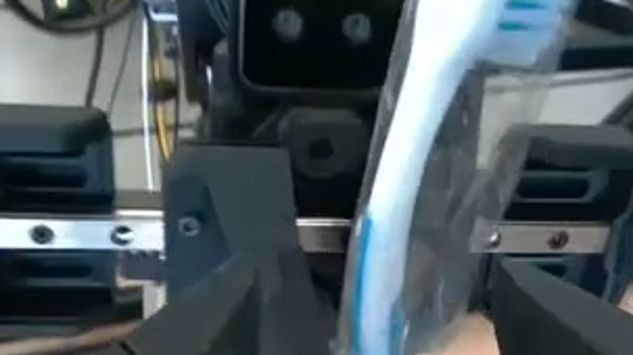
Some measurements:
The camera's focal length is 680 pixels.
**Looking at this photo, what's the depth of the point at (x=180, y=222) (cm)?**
About 15.5 centimetres.

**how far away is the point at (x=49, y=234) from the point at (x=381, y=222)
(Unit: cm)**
About 9.7 centimetres.

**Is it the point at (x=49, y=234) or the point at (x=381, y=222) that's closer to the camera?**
The point at (x=381, y=222).

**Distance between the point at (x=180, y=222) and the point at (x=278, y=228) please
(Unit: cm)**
About 2.3 centimetres.

